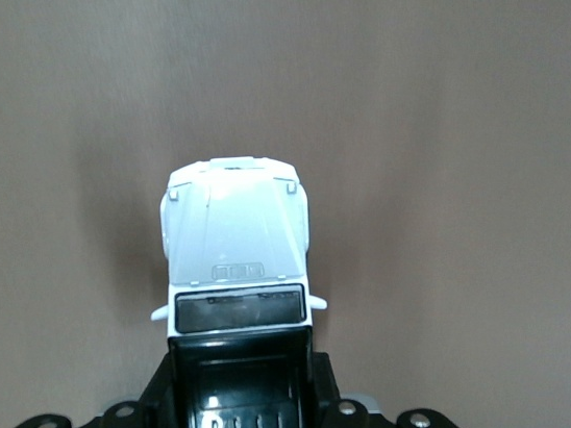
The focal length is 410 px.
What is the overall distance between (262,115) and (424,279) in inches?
3.89

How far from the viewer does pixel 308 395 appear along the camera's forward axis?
0.419 feet

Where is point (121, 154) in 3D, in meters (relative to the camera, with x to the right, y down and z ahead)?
(-0.062, -0.023, 0.152)

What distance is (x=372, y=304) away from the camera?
0.574 ft

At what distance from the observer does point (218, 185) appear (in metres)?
0.13

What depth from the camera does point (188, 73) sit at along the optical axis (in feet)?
0.50

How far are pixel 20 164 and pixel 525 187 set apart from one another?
0.679 ft

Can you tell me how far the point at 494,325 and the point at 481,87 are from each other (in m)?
0.11

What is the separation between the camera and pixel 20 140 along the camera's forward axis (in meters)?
0.15

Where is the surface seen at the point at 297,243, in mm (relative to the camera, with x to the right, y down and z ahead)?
(4, 10, 137)

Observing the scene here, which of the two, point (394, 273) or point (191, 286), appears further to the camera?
point (394, 273)

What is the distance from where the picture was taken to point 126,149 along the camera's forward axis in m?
0.15

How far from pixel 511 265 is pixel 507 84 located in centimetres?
7.8

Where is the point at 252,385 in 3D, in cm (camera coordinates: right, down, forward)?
(-1.0, 5.4, 12.5)

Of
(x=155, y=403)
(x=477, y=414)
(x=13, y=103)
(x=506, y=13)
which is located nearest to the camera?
(x=155, y=403)

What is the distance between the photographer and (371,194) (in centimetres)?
16.9

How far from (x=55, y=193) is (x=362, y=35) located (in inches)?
5.24

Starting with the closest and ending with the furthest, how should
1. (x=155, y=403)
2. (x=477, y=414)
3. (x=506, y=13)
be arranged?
(x=155, y=403) → (x=506, y=13) → (x=477, y=414)

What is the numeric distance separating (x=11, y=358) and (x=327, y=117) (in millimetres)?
158

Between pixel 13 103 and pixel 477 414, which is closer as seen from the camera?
pixel 13 103

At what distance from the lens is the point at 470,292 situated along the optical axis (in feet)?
0.59

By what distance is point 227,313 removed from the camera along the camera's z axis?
0.13 meters

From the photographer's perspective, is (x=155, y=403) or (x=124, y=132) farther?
(x=124, y=132)
